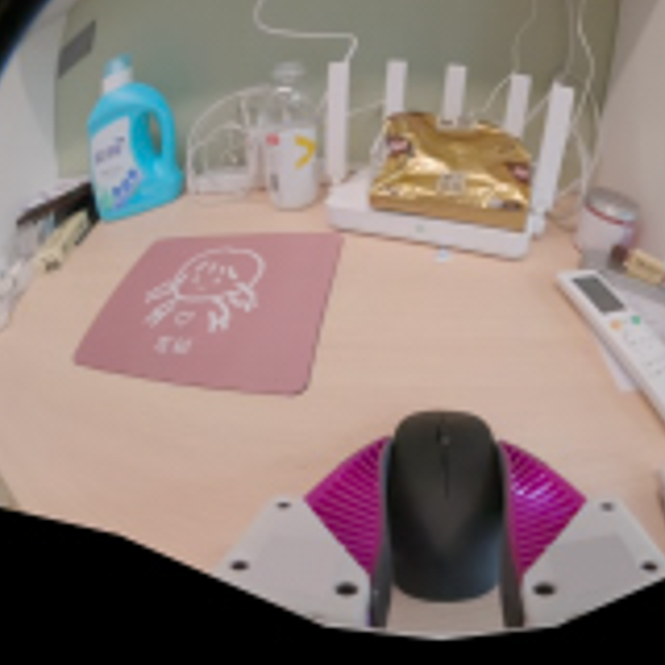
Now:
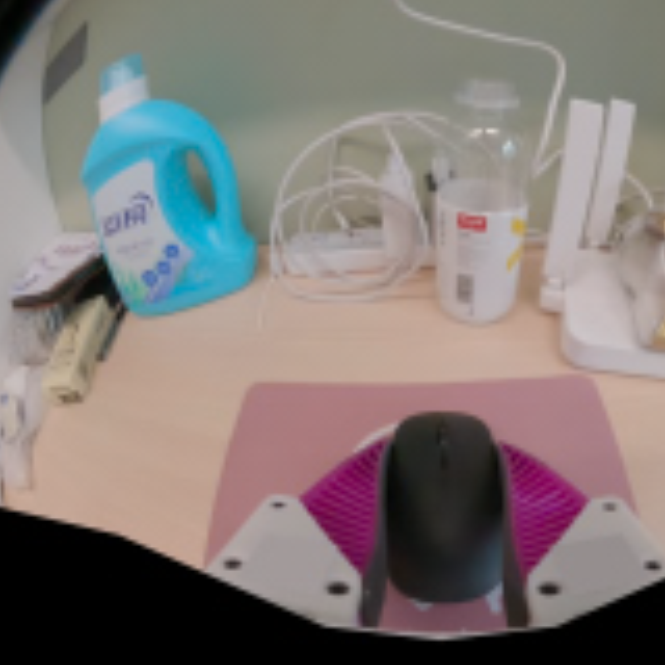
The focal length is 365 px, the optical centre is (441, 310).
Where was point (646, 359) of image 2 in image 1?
[375, 218]
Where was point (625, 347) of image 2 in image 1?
[361, 209]
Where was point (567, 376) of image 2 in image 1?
[322, 233]
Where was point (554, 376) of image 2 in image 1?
[317, 233]
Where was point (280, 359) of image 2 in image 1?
[175, 230]
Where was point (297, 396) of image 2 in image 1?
[175, 243]
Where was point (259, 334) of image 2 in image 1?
[169, 221]
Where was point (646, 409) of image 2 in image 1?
[374, 254]
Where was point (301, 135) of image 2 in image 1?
[217, 105]
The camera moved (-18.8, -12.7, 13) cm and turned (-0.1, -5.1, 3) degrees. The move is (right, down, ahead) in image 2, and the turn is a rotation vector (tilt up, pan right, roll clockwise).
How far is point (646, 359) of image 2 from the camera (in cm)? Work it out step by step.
Match in image 1: (375, 218)
Lens distortion: too large to triangulate
Depth by eye ≈ 23.5 cm
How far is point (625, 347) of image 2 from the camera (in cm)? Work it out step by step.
Match in image 1: (361, 209)
Lens distortion: too large to triangulate
Depth by eye ≈ 23.6 cm
